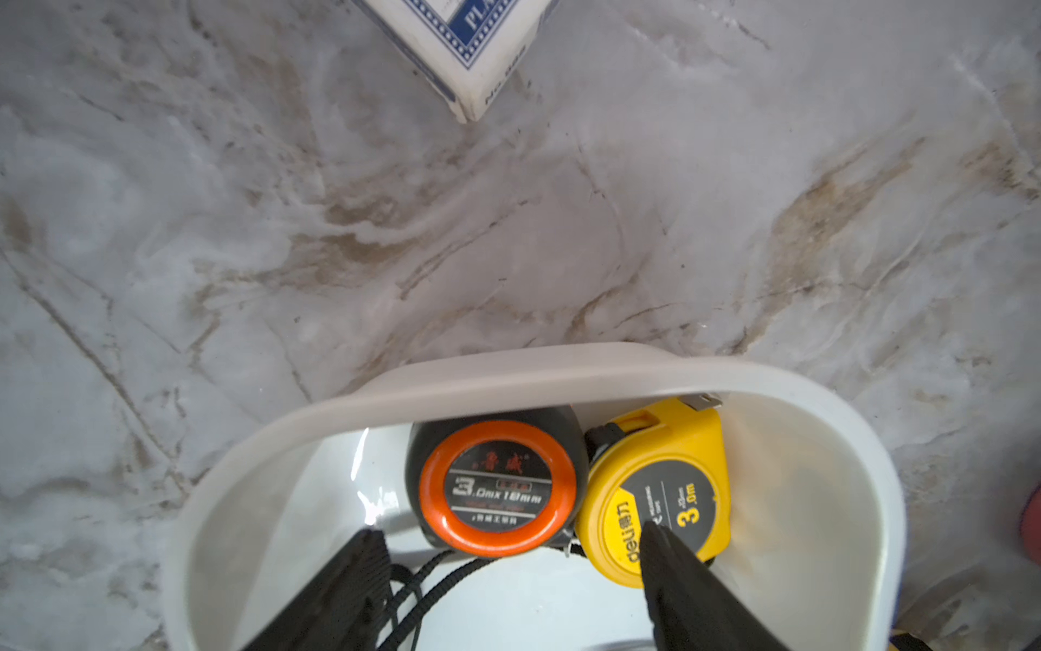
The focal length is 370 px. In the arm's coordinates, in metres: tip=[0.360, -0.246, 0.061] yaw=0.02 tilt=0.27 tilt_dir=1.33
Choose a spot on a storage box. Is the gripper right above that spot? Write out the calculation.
Storage box: at (464, 42)
Going straight down, the gripper lands at: (512, 516)
Error right in the picture ~ -0.011 m
Error up in the picture ~ 0.120 m
Picture right, in the arm's axes = (cos(yaw), sin(yaw)) = (cos(0.02), sin(0.02)) = (1.000, 0.020)
Picture up, in the arm's axes = (-sin(yaw), cos(yaw)) = (-0.020, 1.000)
Move = error right * picture right + error up * picture up = -0.011 * (1.000, 0.020) + 0.120 * (-0.020, 1.000) = (-0.013, 0.120) m
Target = tip + move = (0.360, -0.246) + (-0.013, 0.120) = (0.347, -0.126) m
Distance to move = sqrt((-0.013)**2 + 0.120**2) = 0.121 m
Lined up (within 0.02 m)? 0.121 >= 0.02, so no
